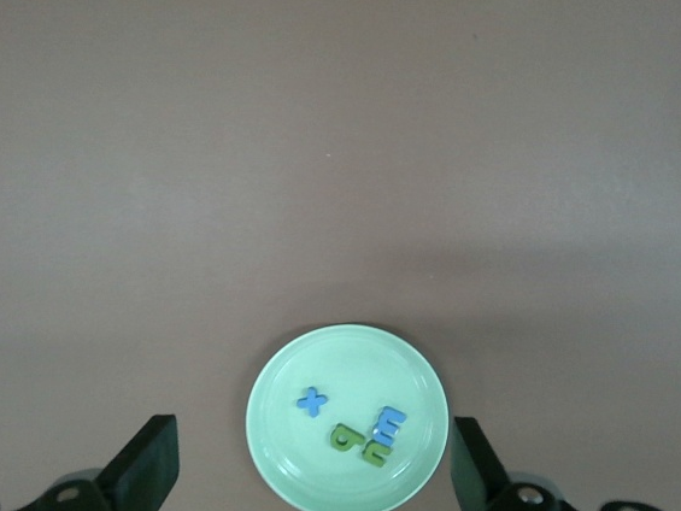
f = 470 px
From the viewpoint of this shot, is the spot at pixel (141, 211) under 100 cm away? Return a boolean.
true
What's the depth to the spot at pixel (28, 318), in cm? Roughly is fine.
47 cm
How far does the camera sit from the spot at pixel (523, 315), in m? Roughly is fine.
0.48 m
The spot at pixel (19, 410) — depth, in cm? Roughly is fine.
47 cm
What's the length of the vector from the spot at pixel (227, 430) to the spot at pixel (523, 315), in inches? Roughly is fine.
13 in
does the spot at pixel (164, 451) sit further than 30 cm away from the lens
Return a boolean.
false
